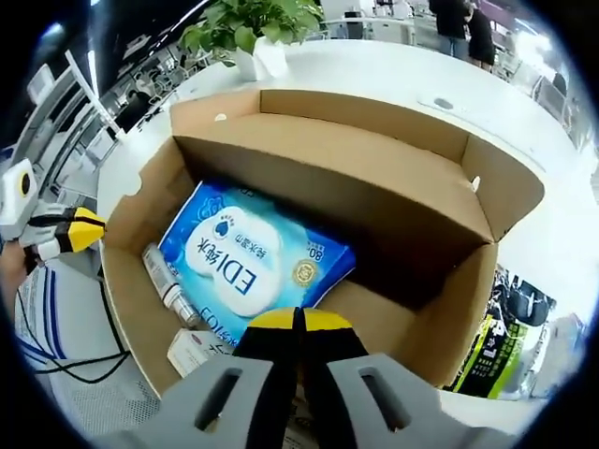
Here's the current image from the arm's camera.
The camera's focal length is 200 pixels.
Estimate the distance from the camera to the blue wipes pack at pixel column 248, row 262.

Roughly 0.139 metres.

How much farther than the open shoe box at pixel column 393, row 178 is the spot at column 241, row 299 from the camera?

Roughly 0.044 metres.

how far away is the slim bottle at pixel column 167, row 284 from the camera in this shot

Roughly 0.153 metres.

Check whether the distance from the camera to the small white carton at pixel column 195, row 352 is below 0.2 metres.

Yes.

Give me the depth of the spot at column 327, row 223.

Roughly 0.133 metres.

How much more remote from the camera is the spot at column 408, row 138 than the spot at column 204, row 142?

Roughly 0.032 metres.

